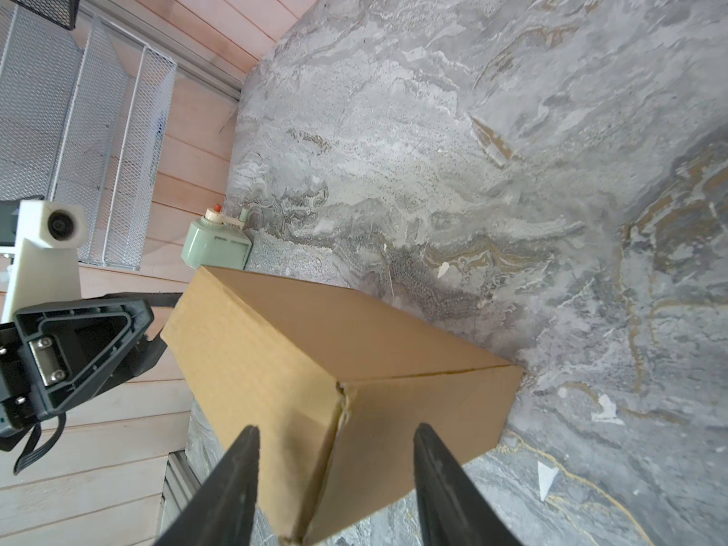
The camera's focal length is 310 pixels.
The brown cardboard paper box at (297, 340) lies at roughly 0.11 metres from the camera.
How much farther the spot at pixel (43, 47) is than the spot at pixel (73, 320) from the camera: 0.19 metres.
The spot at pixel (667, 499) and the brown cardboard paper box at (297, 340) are 0.18 metres apart.
